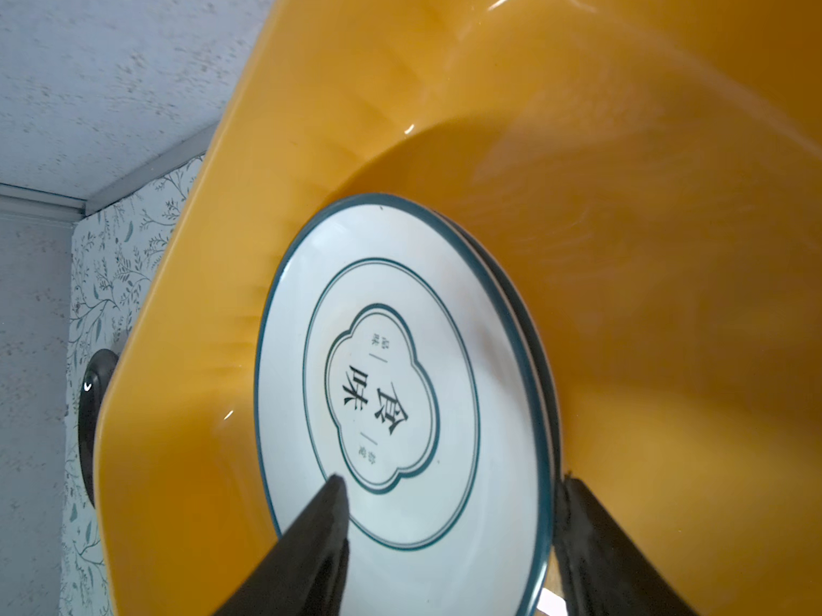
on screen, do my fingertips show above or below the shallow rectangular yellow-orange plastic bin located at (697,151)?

The fingertips appear below the shallow rectangular yellow-orange plastic bin located at (697,151) in the picture.

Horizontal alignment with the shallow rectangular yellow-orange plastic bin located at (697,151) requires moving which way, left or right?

Right.

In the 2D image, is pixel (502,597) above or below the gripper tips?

In the 2D image, pixel (502,597) is below the gripper tips.

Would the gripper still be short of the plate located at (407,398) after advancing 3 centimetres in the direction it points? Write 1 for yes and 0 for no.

1

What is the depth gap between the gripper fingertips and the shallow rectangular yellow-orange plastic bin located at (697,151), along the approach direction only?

I'd say 57 millimetres.

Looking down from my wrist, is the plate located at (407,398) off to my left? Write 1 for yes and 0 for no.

1

